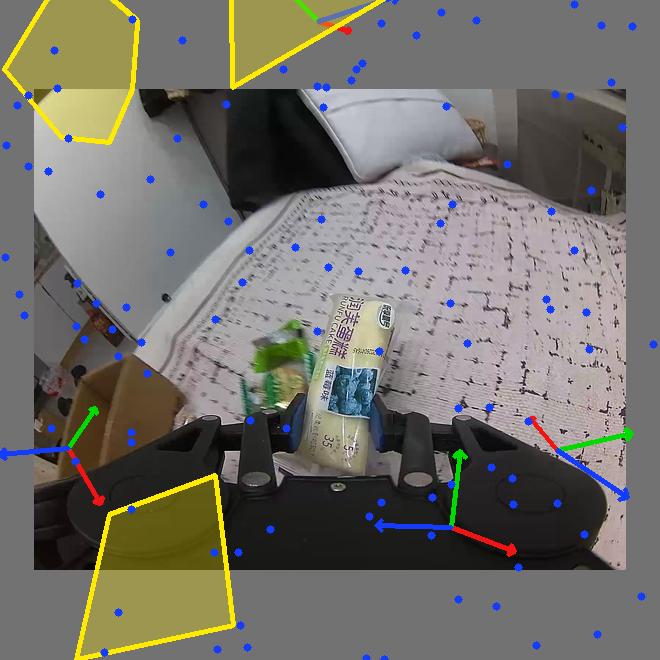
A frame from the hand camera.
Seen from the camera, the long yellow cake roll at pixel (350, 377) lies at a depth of 13.4 centimetres.
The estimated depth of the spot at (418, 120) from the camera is 41.9 centimetres.
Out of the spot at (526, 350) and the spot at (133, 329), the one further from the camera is the spot at (133, 329).
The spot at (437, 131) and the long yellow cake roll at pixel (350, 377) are 56.8 centimetres apart.
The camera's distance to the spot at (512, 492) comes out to 4.5 centimetres.
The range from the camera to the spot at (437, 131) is 43.3 centimetres.
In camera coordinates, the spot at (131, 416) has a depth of 19.6 centimetres.
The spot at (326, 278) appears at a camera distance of 32.2 centimetres.
